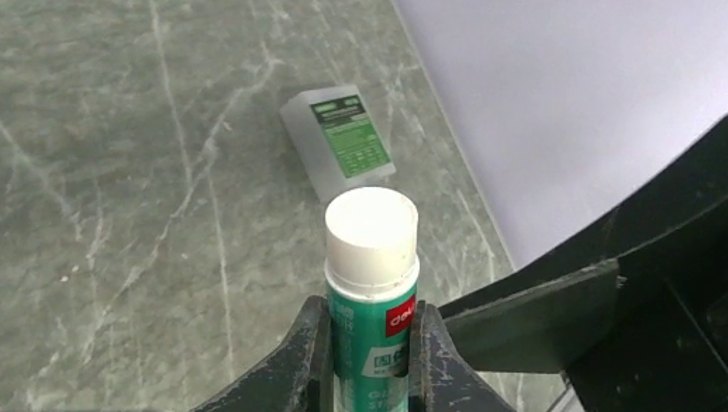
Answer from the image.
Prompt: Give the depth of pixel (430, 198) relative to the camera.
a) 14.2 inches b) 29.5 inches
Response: b)

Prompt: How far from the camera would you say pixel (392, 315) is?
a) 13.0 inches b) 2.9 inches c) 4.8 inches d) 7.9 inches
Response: c)

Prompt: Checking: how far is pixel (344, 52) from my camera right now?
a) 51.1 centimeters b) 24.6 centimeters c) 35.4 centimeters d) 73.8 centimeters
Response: d)

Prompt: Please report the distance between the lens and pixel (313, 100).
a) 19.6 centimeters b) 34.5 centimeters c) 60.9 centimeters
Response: c)

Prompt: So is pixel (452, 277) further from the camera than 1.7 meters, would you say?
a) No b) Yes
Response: a)

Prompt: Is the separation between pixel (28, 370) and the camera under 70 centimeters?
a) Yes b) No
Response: a)

